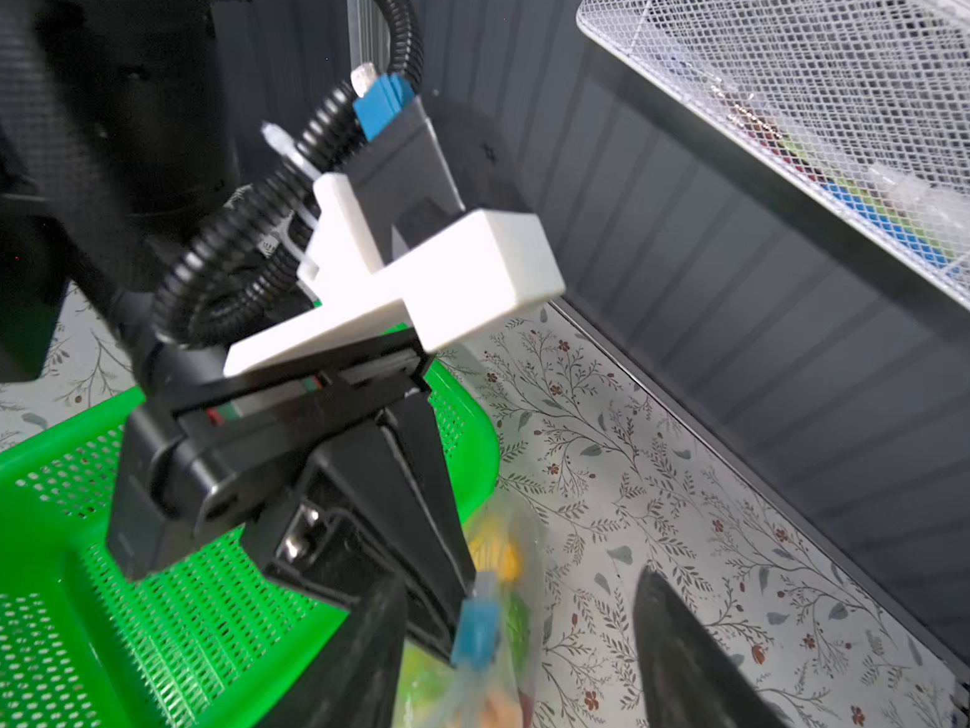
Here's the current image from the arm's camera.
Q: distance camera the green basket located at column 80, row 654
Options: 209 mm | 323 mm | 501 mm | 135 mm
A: 323 mm
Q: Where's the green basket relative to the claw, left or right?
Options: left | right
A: left
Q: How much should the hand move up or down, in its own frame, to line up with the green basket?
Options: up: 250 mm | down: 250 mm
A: down: 250 mm
